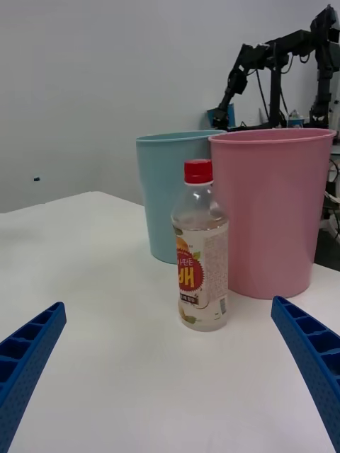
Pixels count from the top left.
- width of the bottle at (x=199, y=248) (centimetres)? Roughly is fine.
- roughly 6 cm
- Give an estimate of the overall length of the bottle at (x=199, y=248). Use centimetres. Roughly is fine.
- roughly 21 cm
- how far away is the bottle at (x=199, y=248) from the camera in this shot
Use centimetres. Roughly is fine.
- roughly 31 cm
